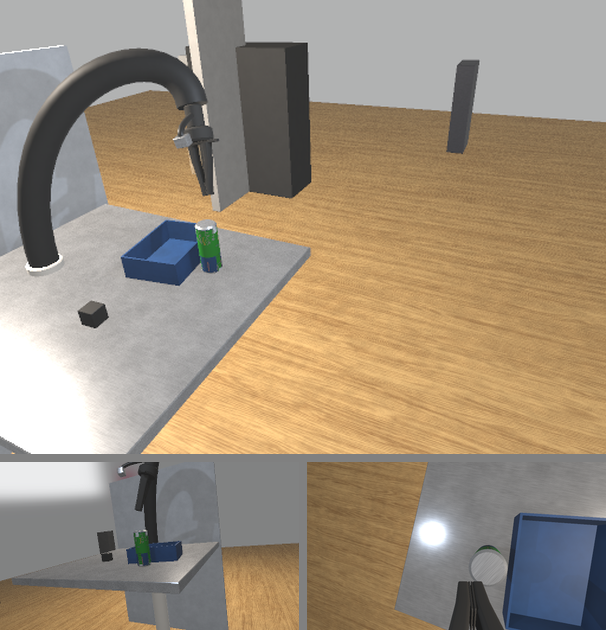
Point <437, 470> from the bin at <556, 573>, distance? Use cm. 34.2 centimetres
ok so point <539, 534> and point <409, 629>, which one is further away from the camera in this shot point <409, 629>
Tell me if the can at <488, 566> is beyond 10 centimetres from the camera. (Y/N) Y
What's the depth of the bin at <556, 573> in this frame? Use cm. 30.8 centimetres
